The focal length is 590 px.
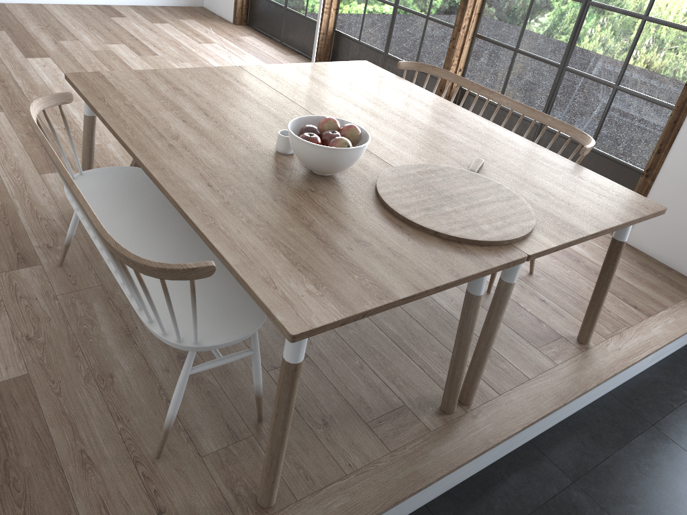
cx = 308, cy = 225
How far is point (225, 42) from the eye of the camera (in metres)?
6.60

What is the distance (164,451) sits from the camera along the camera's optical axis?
6.53 ft

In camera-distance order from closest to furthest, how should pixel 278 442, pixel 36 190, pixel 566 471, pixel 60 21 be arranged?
pixel 278 442 → pixel 566 471 → pixel 36 190 → pixel 60 21

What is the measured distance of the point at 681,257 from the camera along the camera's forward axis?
353cm

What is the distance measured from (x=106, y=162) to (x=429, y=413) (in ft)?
8.25

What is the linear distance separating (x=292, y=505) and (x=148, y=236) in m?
1.09

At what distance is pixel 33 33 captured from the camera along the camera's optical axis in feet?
19.3

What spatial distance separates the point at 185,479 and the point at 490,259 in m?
1.21

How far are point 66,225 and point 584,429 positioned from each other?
2.64m

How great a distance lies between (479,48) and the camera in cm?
463

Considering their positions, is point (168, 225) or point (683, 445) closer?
point (168, 225)

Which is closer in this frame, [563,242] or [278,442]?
[278,442]

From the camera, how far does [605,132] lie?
12.9 feet

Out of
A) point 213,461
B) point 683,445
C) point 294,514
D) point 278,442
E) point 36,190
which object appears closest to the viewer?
point 278,442

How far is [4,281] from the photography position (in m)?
2.61

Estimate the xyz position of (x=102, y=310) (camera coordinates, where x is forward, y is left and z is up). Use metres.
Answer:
(2.55, 0.89, -0.36)

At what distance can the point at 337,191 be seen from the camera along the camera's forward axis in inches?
85.1

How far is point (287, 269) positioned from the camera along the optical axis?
5.55 feet

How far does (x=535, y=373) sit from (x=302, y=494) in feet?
4.04

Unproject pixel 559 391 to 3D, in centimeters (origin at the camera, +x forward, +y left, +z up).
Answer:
(252, -106, -71)

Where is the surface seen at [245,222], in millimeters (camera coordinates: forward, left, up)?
(1879, 203, 9)

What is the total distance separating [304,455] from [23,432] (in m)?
0.94

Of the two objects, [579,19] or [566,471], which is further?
[579,19]
